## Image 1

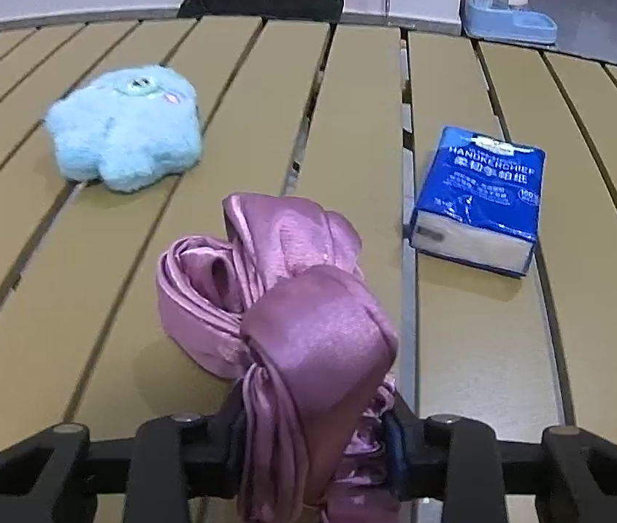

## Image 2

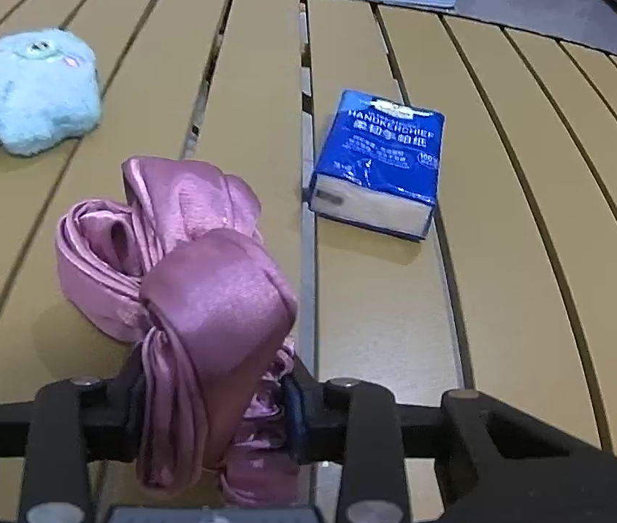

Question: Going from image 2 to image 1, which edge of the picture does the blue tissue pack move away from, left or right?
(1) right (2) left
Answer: (2)

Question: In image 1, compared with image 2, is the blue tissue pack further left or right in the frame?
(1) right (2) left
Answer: (1)

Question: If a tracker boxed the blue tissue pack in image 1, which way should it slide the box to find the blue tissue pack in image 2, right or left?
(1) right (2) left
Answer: (2)

